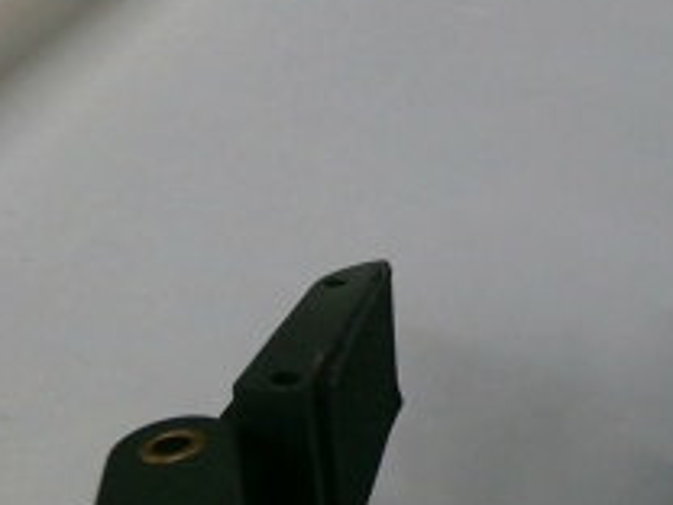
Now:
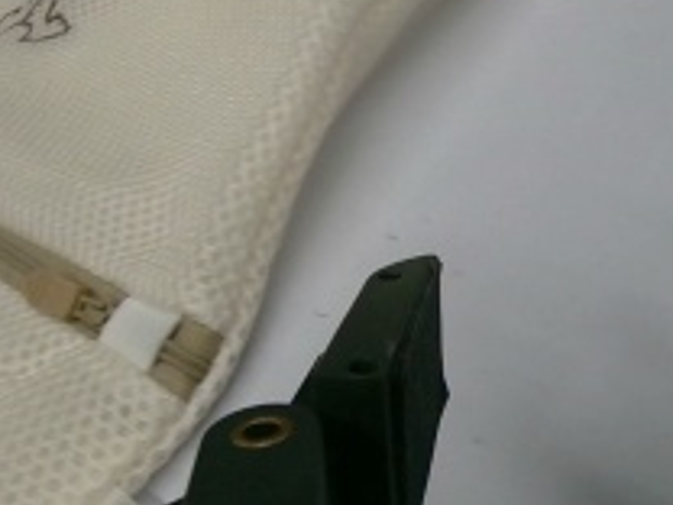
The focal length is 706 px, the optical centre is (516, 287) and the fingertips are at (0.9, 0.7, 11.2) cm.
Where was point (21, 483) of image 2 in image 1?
out of view
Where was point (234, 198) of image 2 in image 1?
out of view
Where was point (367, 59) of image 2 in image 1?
out of view
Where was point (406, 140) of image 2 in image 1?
[3, 136]
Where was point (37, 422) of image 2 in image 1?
out of view
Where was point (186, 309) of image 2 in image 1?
out of view
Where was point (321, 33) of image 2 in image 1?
out of view
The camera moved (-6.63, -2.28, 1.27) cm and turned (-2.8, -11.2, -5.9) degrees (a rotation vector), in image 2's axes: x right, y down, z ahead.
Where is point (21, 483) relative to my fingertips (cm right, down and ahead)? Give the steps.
In image 1: out of view, so can't triangulate
Estimated depth ≈ 15.6 cm
Right of the camera ≈ -11.1 cm
Down from the camera ≈ 4.4 cm
Offset = (right, down, depth) - fingertips = (-11.1, 4.4, 15.6) - (0.9, 0.7, 11.2) = (-12.0, 3.7, 4.4) cm
Between the fingers? no
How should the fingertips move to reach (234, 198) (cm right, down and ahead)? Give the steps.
In image 1: out of view, so can't triangulate
Estimated depth ≈ 19.3 cm
Right of the camera = (x - centre x) × depth / focal length = (234 - 516) × 19.3 / 706 = -7.7 cm
Down from the camera = (y - centre y) × depth / focal length = (198 - 287) × 19.3 / 706 = -2.4 cm
Offset = (right, down, depth) - fingertips = (-7.7, -2.4, 19.3) - (0.9, 0.7, 11.2) = (-8.6, -3.1, 8.1) cm
Between the fingers? no
